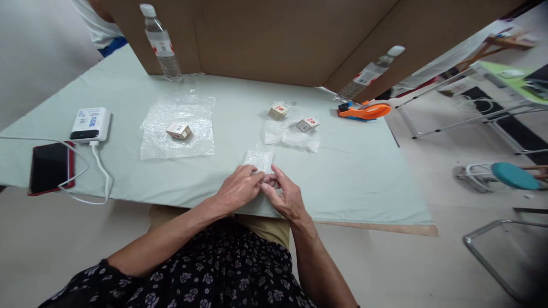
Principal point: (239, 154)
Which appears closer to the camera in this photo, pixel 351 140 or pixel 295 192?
pixel 295 192

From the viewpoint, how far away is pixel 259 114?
1.609ft

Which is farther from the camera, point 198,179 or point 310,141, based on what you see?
point 310,141

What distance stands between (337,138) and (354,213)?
0.307m

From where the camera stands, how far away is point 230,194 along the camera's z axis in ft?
0.801

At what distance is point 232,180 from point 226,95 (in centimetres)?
45.3

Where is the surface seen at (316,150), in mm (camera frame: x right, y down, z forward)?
(244, -18, 430)

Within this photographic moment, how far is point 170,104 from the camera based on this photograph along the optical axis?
0.467m

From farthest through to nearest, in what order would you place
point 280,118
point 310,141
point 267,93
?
point 267,93 → point 280,118 → point 310,141

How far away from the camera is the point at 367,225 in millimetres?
350

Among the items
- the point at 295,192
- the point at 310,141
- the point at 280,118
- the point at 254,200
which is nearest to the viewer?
the point at 295,192

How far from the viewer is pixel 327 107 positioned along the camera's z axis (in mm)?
555

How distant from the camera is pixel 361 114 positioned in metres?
0.510

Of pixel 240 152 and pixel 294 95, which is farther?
pixel 294 95

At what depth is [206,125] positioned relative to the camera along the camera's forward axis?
1.439 feet

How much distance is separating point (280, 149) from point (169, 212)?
441 mm

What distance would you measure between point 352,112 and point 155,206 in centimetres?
82.8

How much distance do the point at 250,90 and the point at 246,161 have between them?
40.4cm

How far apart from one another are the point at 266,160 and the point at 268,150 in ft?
0.157

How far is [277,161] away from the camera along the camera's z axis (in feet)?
1.313

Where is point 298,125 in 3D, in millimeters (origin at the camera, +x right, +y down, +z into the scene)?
(206, -139, 475)

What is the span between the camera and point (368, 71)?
0.447 metres

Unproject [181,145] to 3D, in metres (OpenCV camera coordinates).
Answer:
(-0.172, -0.036, 0.394)
